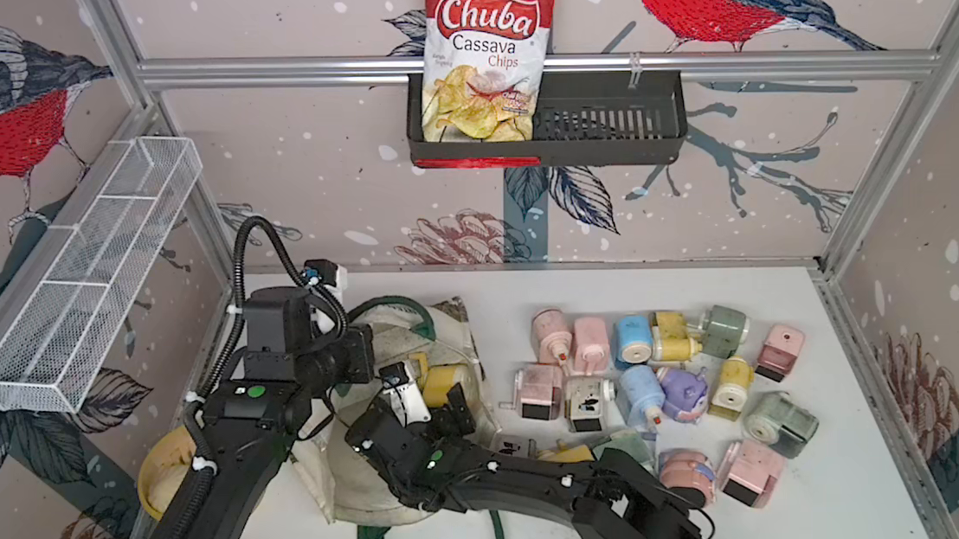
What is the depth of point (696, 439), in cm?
99.1
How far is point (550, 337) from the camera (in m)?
1.03
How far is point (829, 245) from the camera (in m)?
1.24
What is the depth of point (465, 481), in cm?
70.1
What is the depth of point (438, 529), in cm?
89.7
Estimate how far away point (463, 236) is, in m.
1.23
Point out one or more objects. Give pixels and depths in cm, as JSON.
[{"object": "pink square pencil sharpener", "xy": [779, 349], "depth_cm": 103.4}, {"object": "pink boxy pencil sharpener", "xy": [753, 472], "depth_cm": 89.8}]
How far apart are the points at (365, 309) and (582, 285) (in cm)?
50.8
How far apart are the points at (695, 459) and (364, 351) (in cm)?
49.7
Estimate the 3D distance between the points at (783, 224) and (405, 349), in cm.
76.2
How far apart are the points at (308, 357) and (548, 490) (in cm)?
29.0
